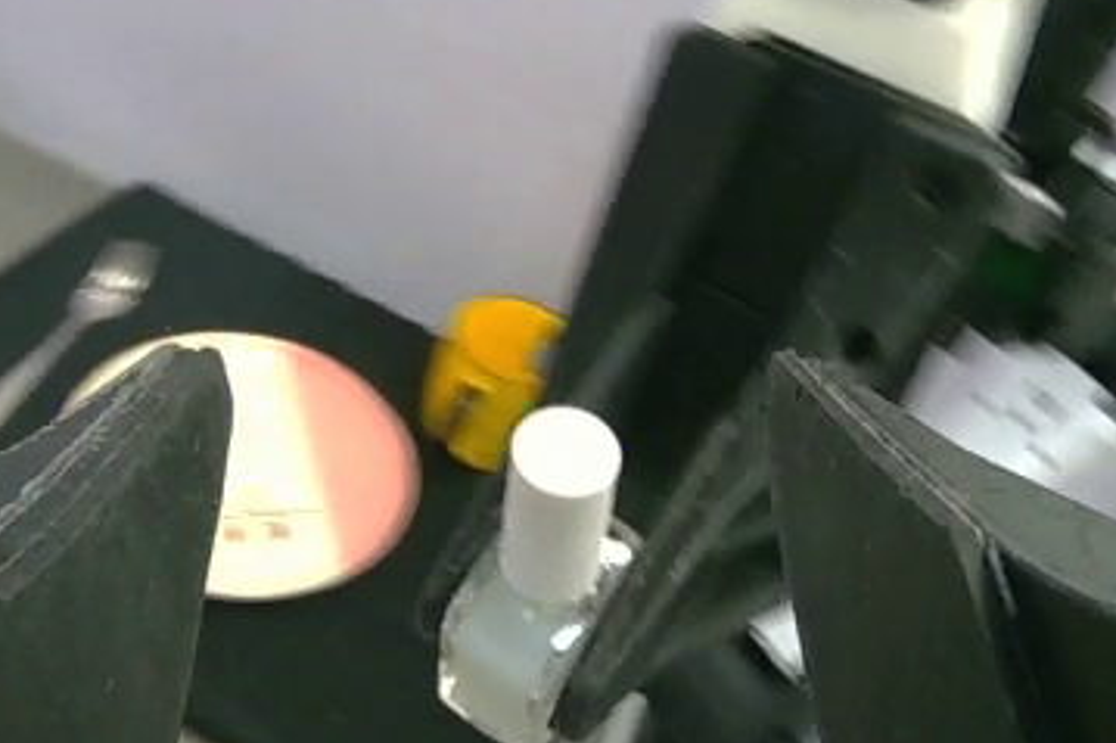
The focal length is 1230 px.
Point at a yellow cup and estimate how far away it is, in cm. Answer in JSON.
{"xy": [483, 380], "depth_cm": 75.0}
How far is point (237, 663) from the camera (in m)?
0.633
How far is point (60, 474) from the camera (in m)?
0.101
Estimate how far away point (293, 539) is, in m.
0.703
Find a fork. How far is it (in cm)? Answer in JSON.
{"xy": [125, 265], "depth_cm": 85.0}
